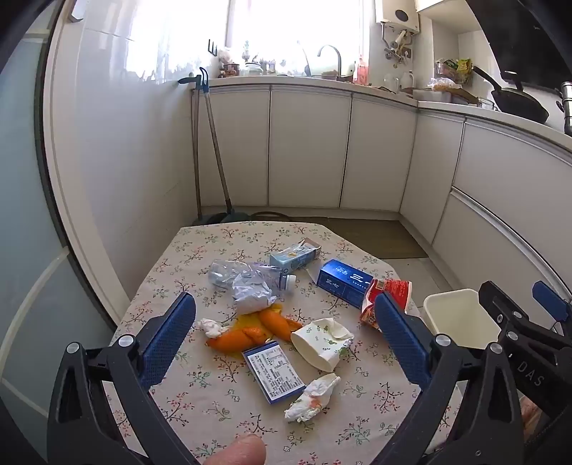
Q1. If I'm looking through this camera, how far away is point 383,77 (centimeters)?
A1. around 124.4 centimeters

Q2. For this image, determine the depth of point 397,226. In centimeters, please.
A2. around 124.8 centimeters

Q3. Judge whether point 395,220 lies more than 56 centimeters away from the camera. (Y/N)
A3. Y

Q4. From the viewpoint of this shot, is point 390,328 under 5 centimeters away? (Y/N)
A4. N

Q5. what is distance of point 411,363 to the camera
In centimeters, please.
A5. around 6.1 centimeters

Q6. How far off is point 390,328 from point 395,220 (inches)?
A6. around 55.0 inches

